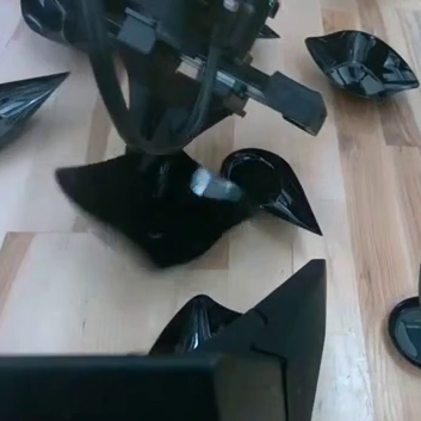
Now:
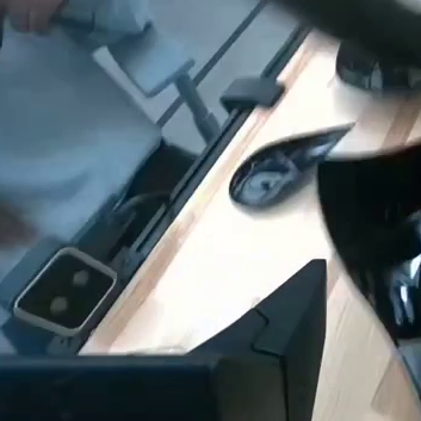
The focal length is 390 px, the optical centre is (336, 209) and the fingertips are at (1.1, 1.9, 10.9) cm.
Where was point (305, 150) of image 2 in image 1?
[20, 98]
